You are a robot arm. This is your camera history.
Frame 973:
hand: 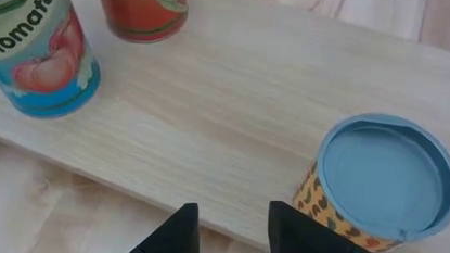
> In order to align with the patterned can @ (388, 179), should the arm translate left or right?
Right
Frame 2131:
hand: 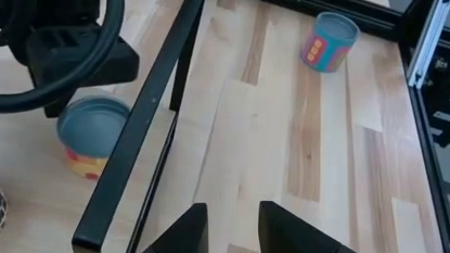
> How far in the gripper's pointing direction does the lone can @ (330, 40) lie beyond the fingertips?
402 mm
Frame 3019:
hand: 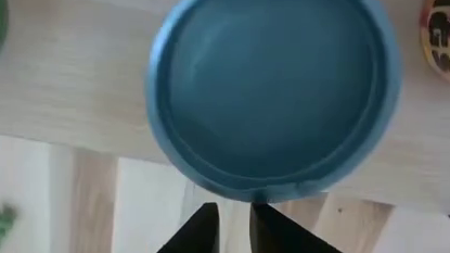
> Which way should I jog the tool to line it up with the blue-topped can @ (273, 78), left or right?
Right
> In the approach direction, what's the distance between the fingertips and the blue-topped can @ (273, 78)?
20 mm
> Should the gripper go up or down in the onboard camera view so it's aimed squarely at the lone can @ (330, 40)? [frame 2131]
Up
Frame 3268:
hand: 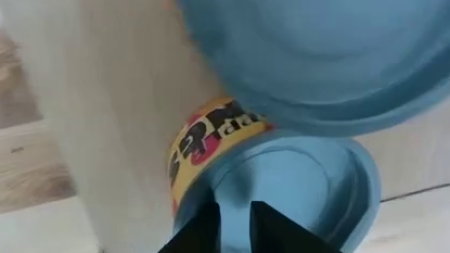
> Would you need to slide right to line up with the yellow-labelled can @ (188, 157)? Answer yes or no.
No
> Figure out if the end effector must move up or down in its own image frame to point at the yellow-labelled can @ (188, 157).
Up
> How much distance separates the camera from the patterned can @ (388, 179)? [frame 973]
169 mm
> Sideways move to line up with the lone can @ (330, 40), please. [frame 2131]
Right: 163 mm
